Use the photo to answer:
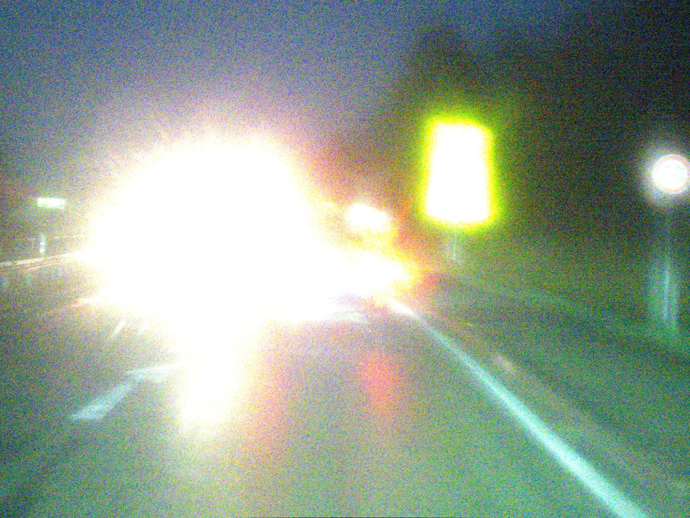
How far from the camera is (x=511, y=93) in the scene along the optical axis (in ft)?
184

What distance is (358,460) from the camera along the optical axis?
386 inches

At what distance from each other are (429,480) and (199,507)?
149 centimetres

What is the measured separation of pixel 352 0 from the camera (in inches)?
2195

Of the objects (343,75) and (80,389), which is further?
(343,75)

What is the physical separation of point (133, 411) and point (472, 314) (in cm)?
4469

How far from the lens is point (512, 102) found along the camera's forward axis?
184 feet

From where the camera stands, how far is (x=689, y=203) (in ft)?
73.2

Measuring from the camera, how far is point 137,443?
10.3m

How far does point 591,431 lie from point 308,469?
8.68ft

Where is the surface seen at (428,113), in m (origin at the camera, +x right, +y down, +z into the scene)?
(3.15, -5.50, 56.26)

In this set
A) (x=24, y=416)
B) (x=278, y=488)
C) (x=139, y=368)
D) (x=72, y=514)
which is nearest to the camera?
(x=72, y=514)

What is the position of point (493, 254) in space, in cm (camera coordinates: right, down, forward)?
(567, -18, 5635)

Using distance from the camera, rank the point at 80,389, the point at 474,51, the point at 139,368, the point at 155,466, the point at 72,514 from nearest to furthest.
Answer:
the point at 72,514, the point at 155,466, the point at 80,389, the point at 139,368, the point at 474,51

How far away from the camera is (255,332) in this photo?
19.3m

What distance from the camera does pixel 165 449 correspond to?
33.6 ft

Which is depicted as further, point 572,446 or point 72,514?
point 572,446

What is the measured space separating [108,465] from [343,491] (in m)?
1.86

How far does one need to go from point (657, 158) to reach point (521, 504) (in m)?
14.9

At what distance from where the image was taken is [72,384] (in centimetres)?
1413

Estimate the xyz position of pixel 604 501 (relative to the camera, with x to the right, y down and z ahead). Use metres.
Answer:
(1.46, 1.35, 8.31)

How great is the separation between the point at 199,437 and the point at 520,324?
152 ft

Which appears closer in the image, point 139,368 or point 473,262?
point 139,368
